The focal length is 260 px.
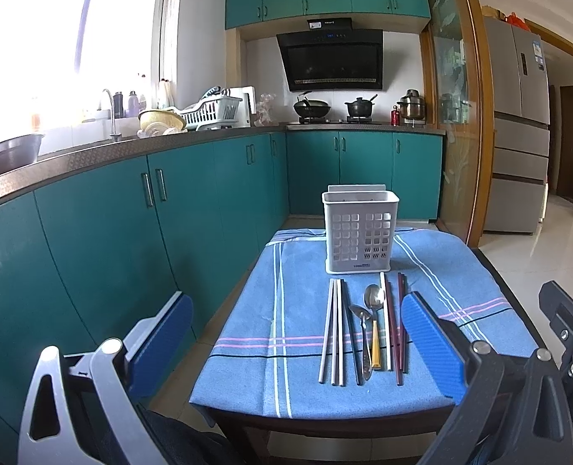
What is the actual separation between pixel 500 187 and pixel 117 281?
92.89 inches

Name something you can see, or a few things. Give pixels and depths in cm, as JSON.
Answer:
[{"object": "blue striped cloth", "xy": [297, 314], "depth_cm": 41.4}, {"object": "dish rack", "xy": [213, 112], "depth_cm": 112.8}, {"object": "white perforated utensil holder", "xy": [359, 236], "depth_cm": 47.7}]

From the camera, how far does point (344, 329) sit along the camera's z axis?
37.3 cm

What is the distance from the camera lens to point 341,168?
1.94m

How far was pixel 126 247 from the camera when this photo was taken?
587mm

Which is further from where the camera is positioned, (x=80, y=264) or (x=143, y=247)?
(x=143, y=247)

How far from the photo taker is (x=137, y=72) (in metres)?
1.11

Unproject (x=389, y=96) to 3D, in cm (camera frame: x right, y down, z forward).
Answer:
(96.6, -127.5, 203.1)

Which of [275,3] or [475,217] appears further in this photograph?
[275,3]

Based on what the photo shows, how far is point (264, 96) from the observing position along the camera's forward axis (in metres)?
1.70

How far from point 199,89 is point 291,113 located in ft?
3.20

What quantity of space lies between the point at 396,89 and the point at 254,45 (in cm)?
147.7

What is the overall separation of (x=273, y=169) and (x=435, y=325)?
1.71 meters

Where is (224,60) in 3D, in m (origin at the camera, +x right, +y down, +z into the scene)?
(-0.562, -1.489, 1.832)

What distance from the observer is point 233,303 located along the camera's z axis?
1210mm

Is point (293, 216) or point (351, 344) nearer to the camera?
point (351, 344)

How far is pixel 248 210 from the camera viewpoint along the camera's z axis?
1354 millimetres

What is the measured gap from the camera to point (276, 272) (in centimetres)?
53.6
